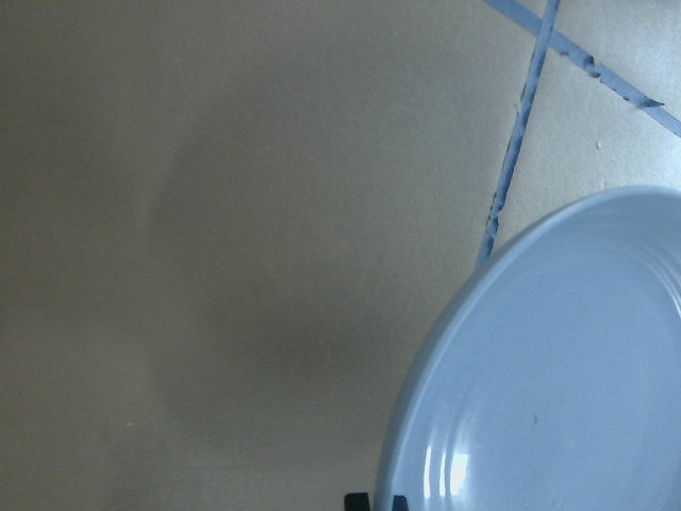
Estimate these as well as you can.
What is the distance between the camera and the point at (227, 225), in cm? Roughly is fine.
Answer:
19cm
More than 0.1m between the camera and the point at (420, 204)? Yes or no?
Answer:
yes
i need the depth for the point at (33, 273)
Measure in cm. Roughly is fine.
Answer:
16cm
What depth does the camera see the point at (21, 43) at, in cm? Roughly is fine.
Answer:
15cm
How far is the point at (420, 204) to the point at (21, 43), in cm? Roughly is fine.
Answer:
17cm
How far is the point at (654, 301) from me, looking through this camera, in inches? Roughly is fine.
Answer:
8in
